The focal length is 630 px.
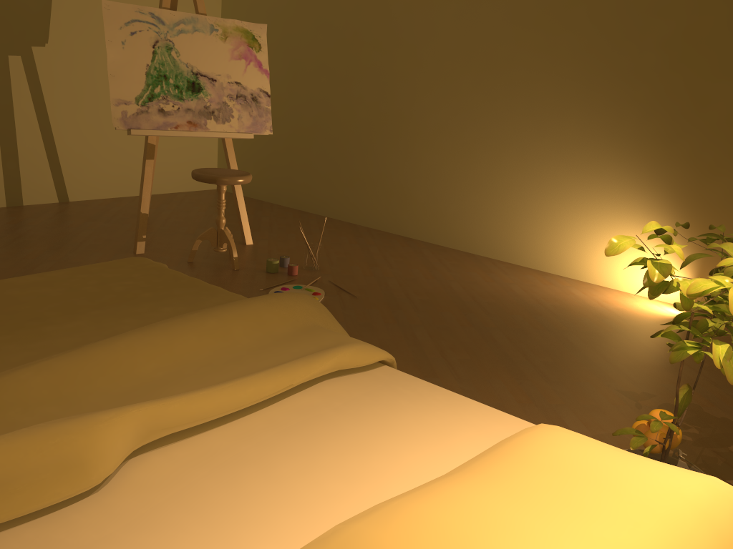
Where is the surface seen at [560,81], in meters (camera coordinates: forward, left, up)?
(4.09, -1.25, 1.24)

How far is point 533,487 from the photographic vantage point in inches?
37.4

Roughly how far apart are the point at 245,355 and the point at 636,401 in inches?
66.7

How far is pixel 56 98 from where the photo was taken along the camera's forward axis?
4844 mm

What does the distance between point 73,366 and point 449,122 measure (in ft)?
12.2

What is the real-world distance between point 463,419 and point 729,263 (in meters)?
0.65

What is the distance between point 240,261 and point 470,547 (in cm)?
326

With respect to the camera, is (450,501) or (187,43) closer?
(450,501)

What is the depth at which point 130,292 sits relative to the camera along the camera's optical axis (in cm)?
197

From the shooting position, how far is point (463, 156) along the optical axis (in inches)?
181

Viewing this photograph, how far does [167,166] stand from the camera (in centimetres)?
578

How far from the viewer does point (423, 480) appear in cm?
123

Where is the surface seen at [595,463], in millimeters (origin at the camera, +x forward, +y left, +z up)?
(1021, -369, -304)

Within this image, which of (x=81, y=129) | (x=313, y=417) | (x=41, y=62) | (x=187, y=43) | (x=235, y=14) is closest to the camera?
(x=313, y=417)

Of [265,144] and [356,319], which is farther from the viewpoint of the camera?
[265,144]

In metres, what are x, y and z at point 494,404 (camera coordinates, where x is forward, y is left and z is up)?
(2.40, -0.49, -0.49)

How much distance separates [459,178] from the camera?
465cm

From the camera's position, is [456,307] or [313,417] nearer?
[313,417]

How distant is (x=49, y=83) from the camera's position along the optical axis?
4.77m

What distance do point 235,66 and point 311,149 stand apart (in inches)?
56.2

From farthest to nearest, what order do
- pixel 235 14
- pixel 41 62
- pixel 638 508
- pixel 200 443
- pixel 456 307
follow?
1. pixel 235 14
2. pixel 41 62
3. pixel 456 307
4. pixel 200 443
5. pixel 638 508

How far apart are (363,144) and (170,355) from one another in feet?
12.6

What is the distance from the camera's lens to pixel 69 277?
6.76 ft
